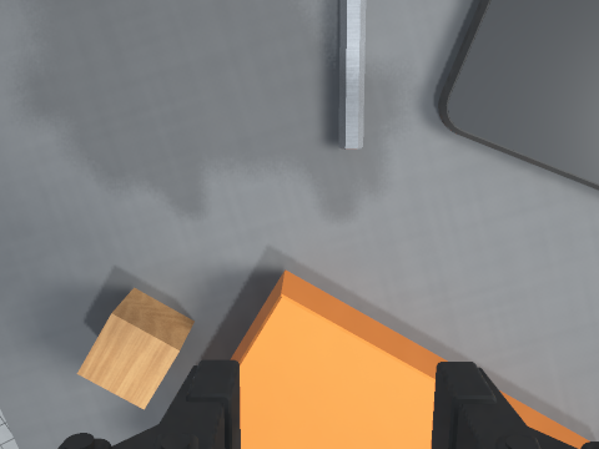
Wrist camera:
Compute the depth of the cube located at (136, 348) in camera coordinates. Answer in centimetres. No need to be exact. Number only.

21

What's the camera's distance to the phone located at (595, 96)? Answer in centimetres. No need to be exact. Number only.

20

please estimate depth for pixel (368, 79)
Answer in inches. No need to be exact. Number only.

8

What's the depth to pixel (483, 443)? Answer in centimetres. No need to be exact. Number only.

10

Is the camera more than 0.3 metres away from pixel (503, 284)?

no

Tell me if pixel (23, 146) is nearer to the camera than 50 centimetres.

yes

